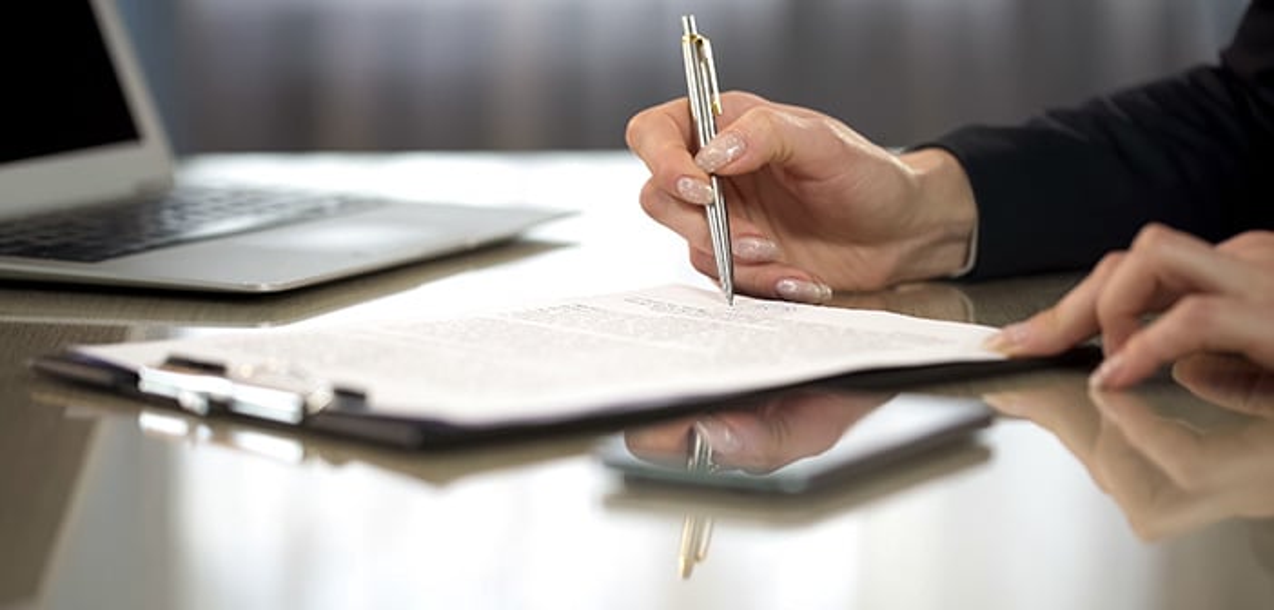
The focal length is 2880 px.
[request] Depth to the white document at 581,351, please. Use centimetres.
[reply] About 107.6 centimeters.
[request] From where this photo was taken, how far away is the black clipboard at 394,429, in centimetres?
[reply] About 98.0 centimeters.
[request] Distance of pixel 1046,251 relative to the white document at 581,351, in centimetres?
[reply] About 41.3 centimeters.
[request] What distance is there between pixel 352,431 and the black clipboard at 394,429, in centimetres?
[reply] About 2.0 centimeters.
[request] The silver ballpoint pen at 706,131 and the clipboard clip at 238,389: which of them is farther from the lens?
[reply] The silver ballpoint pen.
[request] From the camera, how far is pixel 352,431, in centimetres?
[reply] About 99.2 centimeters.
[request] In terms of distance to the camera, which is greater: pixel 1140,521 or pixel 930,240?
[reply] Pixel 930,240.
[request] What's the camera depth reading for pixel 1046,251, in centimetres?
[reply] About 142.2 centimeters.
